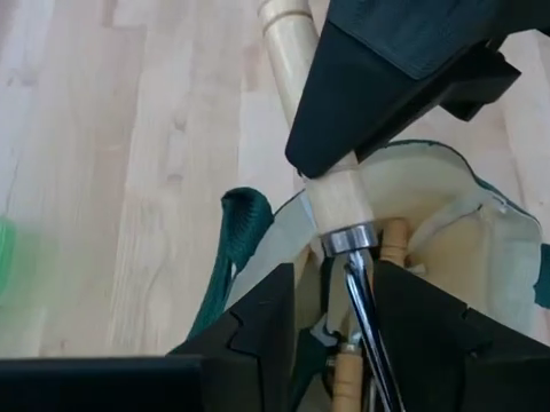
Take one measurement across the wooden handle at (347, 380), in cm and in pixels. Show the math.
True size ≈ 1.6 cm
Edges: (334, 380), (361, 381)
Size in pixels = √((361 - 334)² + (381 - 380)²) = 27 px
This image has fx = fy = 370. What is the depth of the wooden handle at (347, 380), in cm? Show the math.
Distance from the camera = focal length × true size / size in pixels = 370 × 1.6 / 27 = 21.9 cm
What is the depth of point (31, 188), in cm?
30.6
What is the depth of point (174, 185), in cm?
30.7
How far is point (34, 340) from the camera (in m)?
0.270
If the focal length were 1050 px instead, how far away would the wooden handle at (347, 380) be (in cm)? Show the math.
Distance from the camera = focal length × true size / size in pixels = 1050 × 1.6 / 27 = 62.2 cm
